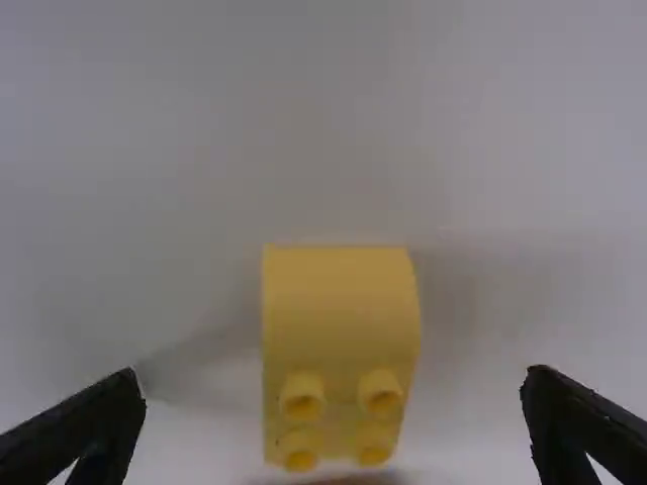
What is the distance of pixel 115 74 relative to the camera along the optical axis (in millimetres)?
70

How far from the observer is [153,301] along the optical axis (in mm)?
93

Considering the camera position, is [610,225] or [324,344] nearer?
[324,344]

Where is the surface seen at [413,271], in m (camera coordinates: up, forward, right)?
(-0.006, 0.098, 0.020)

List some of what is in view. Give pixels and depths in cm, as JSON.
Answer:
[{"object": "yellow curved block", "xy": [343, 345], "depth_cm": 7.6}]

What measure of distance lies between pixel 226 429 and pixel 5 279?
0.227 feet

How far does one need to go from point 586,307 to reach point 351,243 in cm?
7.3

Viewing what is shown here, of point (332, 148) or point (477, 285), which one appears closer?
point (332, 148)

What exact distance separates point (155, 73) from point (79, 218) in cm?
3.4

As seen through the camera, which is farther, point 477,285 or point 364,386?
point 477,285

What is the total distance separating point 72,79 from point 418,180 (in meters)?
0.069

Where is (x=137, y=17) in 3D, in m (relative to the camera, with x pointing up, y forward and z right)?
(0.039, 0.066, -0.033)

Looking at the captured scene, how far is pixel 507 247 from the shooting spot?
0.322 ft

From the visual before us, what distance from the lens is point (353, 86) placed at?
0.249ft

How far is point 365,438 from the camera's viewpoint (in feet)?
0.287

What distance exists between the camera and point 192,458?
12.0 centimetres

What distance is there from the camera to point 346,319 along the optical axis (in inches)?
3.00

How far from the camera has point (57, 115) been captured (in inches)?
2.82
